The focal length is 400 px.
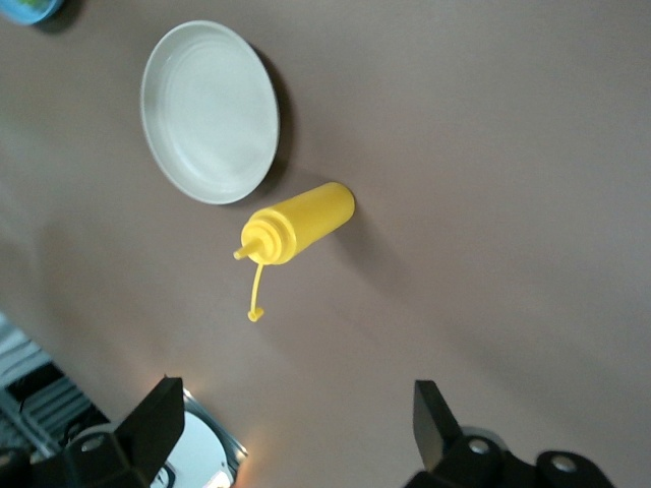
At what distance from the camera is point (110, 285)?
2.267 ft

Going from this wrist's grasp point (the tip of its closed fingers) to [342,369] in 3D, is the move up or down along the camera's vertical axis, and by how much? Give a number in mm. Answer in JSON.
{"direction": "down", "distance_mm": 99}

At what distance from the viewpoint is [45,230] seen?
73.8 cm

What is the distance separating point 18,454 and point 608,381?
0.433 meters

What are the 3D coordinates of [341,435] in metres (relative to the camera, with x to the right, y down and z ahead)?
(0.018, 0.261, 0.537)

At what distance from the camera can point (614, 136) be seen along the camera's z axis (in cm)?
30.6

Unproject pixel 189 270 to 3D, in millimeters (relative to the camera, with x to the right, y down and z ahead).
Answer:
(-205, 38, 583)

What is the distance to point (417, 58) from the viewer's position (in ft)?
1.165

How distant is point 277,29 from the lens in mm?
409

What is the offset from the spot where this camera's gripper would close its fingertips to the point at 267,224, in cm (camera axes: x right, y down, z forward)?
(-3.8, -7.7, 15.0)

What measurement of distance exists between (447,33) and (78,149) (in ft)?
1.890

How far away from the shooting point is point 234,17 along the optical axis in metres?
0.428

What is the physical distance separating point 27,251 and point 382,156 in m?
0.783

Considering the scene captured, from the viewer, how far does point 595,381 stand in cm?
36.5

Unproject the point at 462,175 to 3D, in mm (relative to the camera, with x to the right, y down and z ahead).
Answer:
(125, -66, 367)

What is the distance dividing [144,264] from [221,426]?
30.0 centimetres

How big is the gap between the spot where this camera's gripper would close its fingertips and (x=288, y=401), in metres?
0.437

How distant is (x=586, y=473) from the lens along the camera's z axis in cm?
9.2

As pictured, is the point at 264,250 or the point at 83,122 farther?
the point at 83,122

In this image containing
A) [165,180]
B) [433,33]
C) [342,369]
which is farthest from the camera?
[165,180]

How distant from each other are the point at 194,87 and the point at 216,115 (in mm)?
43

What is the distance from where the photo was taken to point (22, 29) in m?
0.600

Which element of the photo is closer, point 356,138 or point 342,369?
point 356,138

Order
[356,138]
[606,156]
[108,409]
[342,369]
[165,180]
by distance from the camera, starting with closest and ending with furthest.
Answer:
1. [606,156]
2. [356,138]
3. [342,369]
4. [165,180]
5. [108,409]

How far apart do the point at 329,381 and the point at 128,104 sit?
469 mm

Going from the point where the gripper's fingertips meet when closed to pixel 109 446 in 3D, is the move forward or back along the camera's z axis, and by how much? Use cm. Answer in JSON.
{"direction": "back", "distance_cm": 5.9}

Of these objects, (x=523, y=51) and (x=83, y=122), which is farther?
(x=83, y=122)
